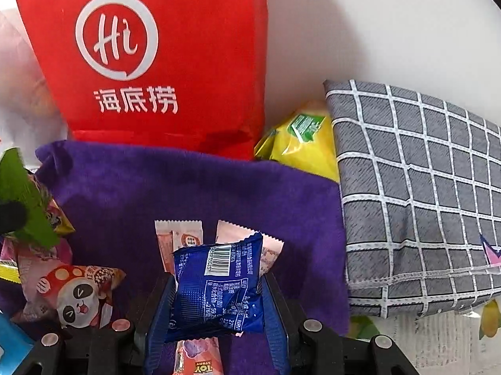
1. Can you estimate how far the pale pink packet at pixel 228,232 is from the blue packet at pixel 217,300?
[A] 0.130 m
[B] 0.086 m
[B]
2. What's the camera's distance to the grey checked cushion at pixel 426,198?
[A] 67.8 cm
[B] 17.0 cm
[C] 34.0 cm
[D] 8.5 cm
[B]
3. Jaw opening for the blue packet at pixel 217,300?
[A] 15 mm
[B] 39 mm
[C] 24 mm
[B]
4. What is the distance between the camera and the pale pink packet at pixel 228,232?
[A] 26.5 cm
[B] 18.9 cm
[B]
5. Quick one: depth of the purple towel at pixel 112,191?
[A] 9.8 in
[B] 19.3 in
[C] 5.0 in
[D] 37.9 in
[A]
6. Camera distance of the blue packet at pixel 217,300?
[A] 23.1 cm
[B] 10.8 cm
[B]
